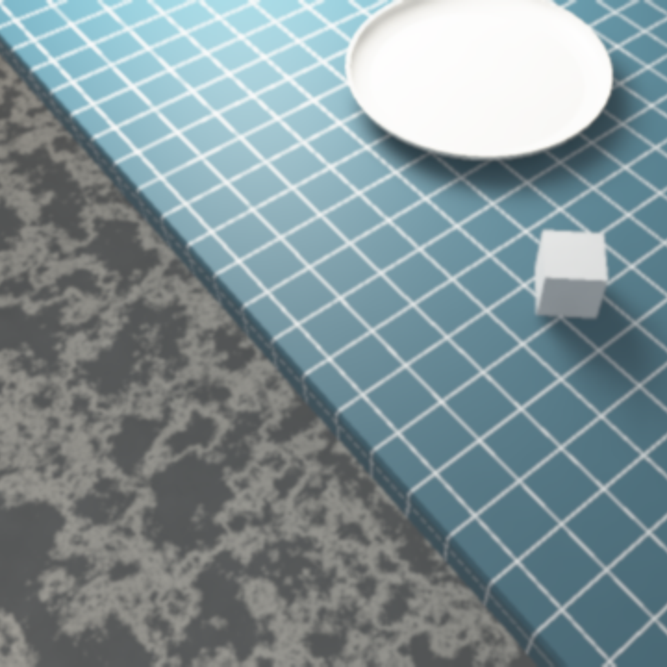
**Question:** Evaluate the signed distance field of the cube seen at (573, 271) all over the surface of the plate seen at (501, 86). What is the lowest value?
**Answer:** 78 millimetres.

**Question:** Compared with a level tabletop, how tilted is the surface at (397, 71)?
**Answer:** 0 degrees.

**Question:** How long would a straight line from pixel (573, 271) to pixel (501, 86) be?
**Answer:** 188 millimetres.

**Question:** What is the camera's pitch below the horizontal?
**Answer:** 54 degrees.

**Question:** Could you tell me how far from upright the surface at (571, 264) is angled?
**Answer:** 90 degrees.

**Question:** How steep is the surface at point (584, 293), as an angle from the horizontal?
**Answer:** 90 degrees.

